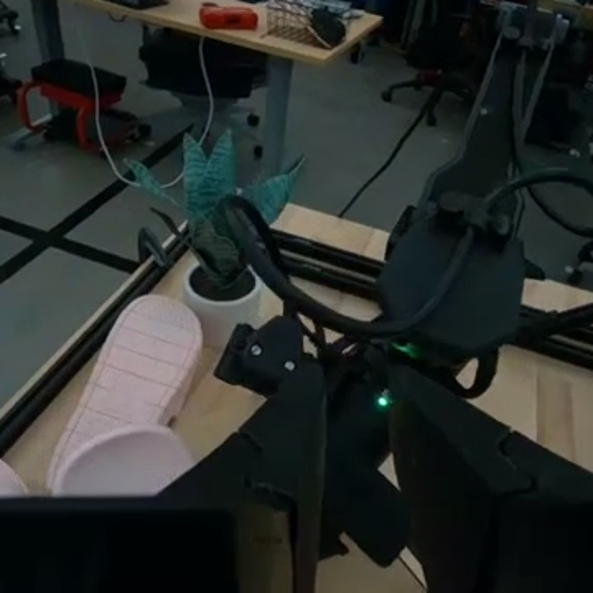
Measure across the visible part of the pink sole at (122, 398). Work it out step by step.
Physical size ~ 9.1 cm
Opposite edges: (88, 382), (170, 420)
Size in the image = sqrt((170 - 88)**2 + (420 - 382)**2) = 90 px
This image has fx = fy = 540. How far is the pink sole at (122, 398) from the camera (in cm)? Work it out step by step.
Distance from the camera = focal length * physical size / size in the image = 540 * 9.1 / 90 = 54.6 cm
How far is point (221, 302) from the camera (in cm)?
63.1
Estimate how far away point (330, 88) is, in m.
3.73
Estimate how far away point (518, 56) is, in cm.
37.7
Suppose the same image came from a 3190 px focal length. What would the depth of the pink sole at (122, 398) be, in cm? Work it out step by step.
Distance from the camera = focal length * physical size / size in the image = 3190 * 9.1 / 90 = 322.5 cm
